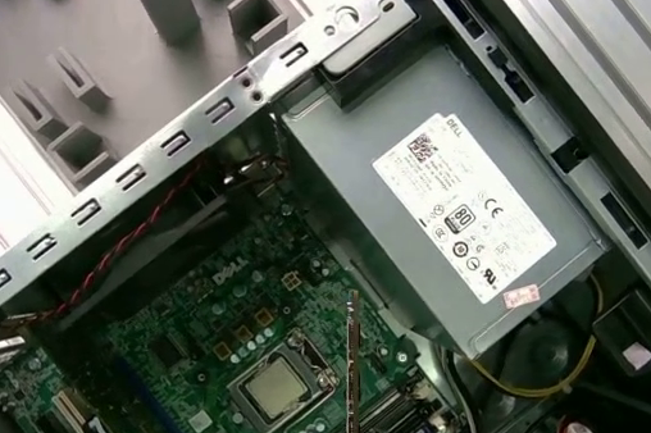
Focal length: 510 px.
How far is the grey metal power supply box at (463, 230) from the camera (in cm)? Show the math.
True size ≈ 11.5 cm
Opposite edges: (366, 101), (527, 315)
Size in the image = √((527 − 366)² + (315 − 101)²) = 268 px
Distance from the camera = focal length × true size / size in the image = 510 × 11.5 / 268 = 21.9 cm
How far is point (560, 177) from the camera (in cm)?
22.0
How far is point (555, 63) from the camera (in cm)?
20.5
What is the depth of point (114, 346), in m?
0.351
